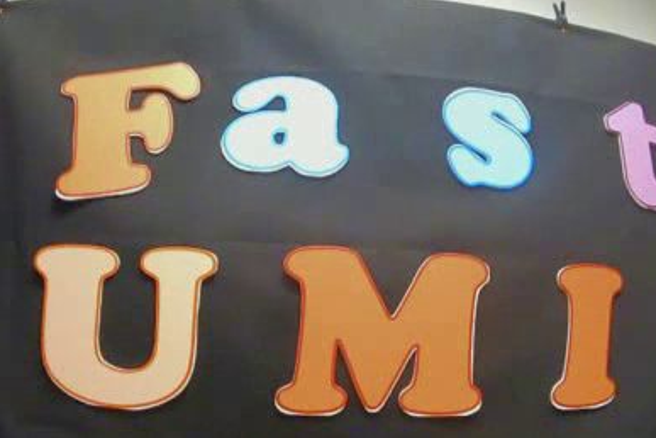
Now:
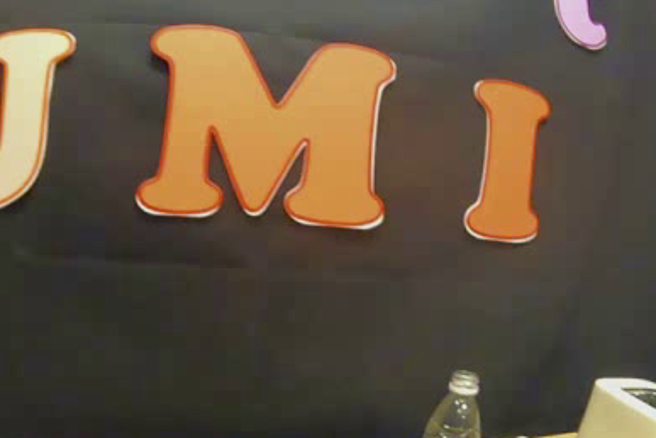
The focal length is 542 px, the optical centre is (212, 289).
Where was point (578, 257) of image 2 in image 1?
[650, 409]
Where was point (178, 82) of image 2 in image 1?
[308, 300]
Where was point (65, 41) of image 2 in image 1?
[209, 261]
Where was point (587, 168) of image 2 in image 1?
[655, 327]
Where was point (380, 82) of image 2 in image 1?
[477, 286]
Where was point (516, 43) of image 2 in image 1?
[590, 220]
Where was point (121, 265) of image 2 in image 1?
out of view
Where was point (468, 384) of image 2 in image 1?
out of view
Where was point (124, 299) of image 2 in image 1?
out of view
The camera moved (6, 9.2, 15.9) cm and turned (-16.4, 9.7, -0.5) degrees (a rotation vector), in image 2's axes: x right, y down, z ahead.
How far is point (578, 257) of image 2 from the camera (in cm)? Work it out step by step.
In image 1: (650, 409)
Lens distortion: too large to triangulate
Estimated depth ≈ 85.4 cm
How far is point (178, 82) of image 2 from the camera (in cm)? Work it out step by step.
In image 1: (308, 300)
Lens distortion: too large to triangulate
Estimated depth ≈ 72.6 cm
